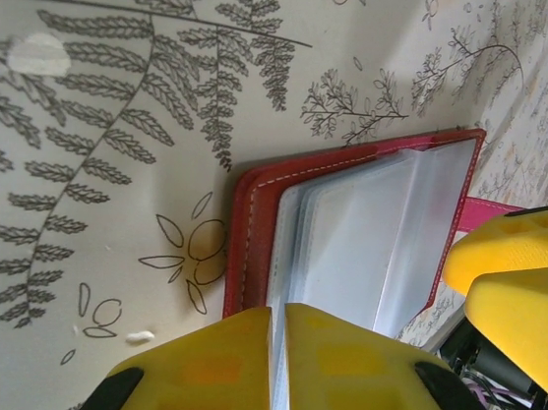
how far left right up down to get on the red card holder at pixel (261, 187)
1. left by 4 millimetres, up by 35 millimetres
2. left by 4 millimetres, down by 35 millimetres
=> 1
find the forward offset of the red card holder at pixel (261, 187) from the fingertips along the gripper's pointing direction
=> 5 millimetres
